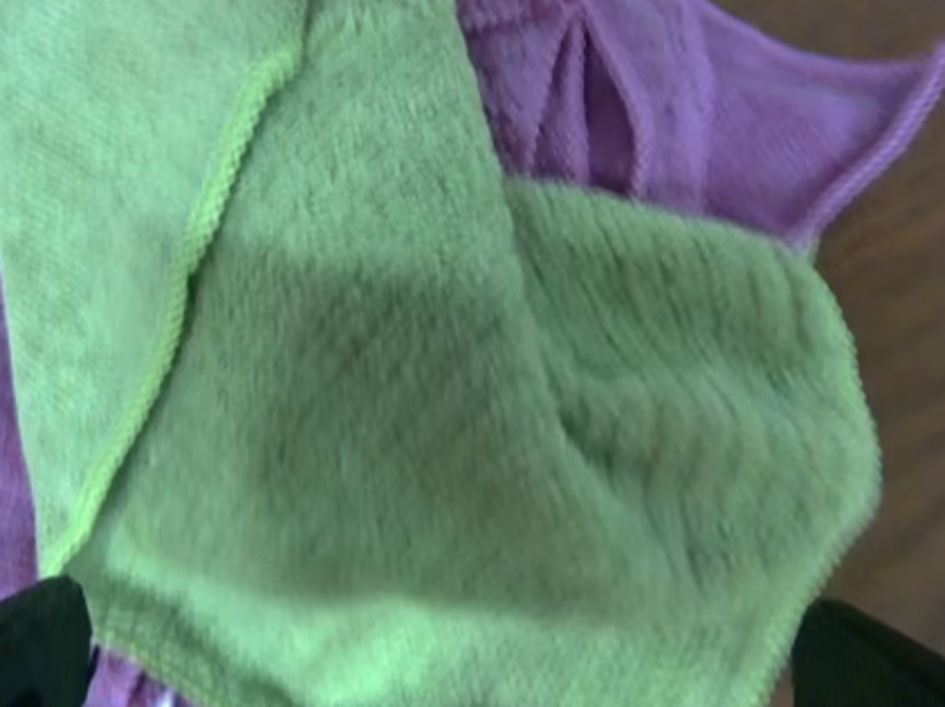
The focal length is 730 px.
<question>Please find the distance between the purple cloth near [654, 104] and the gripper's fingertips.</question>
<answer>12.8 centimetres.</answer>
